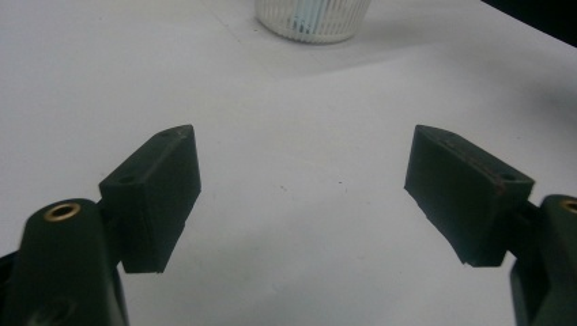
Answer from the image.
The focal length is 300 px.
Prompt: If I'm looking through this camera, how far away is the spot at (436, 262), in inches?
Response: 6.9in

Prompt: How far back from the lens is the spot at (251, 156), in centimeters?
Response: 19.8cm

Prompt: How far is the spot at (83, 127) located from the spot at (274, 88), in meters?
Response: 0.141m

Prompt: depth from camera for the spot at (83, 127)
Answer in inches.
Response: 7.3in

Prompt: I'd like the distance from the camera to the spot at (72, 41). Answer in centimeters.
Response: 24.0cm

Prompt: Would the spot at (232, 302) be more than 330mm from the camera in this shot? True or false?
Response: False

